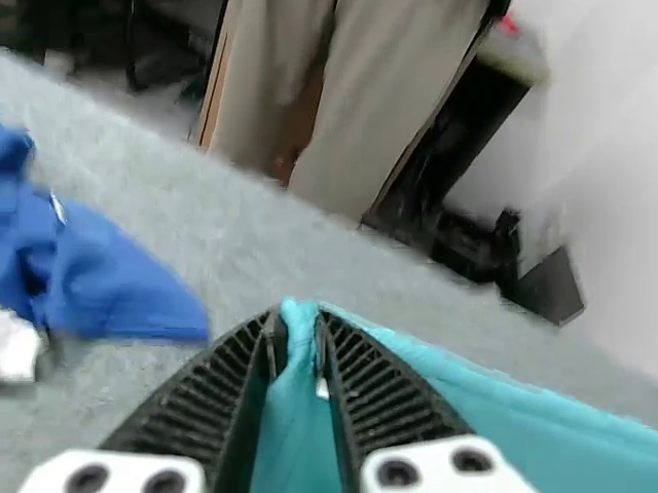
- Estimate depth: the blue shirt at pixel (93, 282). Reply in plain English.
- 317 millimeters from the camera.
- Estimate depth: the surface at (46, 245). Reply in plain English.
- 311 millimeters from the camera.
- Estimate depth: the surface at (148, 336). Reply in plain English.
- 335 millimeters from the camera.
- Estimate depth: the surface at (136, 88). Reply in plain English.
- 1589 millimeters from the camera.
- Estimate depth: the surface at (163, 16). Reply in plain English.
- 1731 millimeters from the camera.
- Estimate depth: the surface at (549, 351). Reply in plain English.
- 469 millimeters from the camera.
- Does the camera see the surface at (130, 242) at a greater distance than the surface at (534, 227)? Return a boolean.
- False
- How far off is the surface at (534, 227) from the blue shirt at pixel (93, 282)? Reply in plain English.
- About 1077 millimeters, straight-line.
